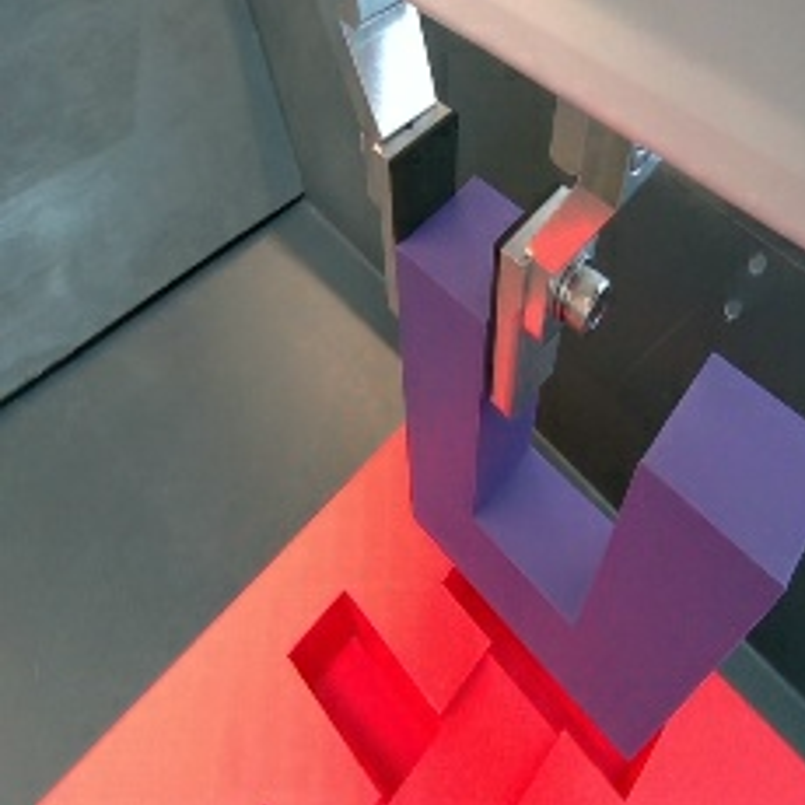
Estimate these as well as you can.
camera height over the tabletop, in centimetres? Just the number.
29.0
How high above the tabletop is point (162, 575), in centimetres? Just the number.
0.0
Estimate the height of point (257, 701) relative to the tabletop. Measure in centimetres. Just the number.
5.1
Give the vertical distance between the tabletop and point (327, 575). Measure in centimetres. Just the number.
5.0
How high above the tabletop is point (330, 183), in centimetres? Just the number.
2.7
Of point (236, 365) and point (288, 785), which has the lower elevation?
point (236, 365)
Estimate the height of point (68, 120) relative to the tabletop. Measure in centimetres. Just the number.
7.7
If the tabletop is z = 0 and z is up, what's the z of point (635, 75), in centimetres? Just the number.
25.4
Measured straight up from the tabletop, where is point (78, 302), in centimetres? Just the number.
2.0
